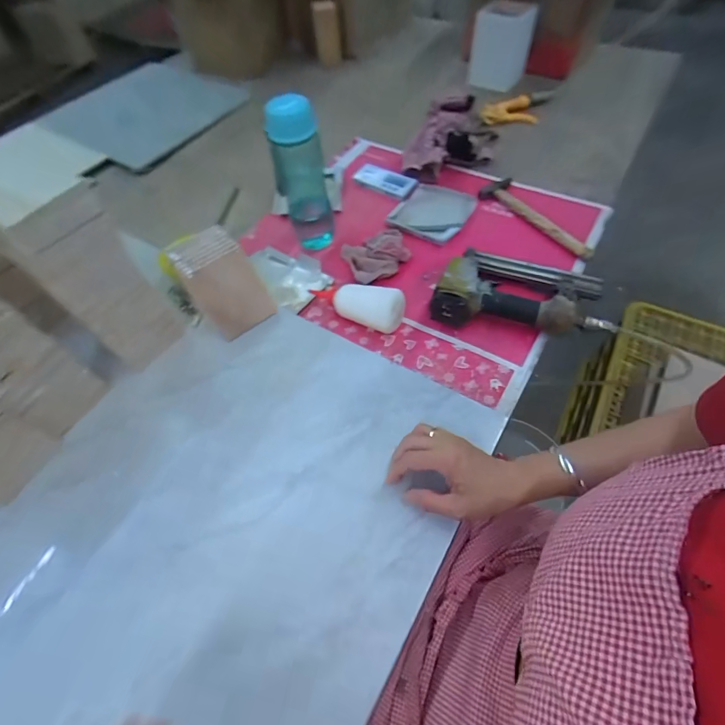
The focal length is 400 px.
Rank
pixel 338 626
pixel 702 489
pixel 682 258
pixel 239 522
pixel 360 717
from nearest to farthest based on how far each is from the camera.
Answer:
1. pixel 702 489
2. pixel 360 717
3. pixel 338 626
4. pixel 239 522
5. pixel 682 258

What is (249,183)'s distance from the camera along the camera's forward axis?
3.333 ft

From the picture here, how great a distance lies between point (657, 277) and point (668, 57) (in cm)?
97.8

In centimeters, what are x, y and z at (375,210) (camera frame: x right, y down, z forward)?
(2.6, -30.2, 78.7)

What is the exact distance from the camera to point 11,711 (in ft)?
1.21

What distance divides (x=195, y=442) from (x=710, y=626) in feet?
1.63

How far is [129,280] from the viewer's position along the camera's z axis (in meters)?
0.49

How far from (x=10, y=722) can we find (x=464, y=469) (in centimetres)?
48.3

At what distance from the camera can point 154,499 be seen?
0.47 metres

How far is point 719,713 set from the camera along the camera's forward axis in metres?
0.15

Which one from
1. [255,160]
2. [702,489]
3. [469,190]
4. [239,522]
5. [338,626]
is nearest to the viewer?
[702,489]

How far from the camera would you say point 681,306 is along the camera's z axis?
179.6 cm

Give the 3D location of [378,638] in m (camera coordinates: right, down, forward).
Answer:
(0.016, 0.271, 0.389)

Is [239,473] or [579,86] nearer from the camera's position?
[239,473]

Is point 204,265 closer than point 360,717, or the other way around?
point 360,717

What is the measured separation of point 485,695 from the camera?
36.5 centimetres

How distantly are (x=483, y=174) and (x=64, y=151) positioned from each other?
3.123 ft

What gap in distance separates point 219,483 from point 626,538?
0.41m

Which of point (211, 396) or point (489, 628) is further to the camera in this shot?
point (211, 396)

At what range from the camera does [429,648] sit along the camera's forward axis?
0.45m

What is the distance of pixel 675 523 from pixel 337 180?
0.81 m

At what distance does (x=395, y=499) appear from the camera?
452 millimetres

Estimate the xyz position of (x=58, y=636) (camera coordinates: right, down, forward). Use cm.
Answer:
(-30.9, 27.9, 40.3)
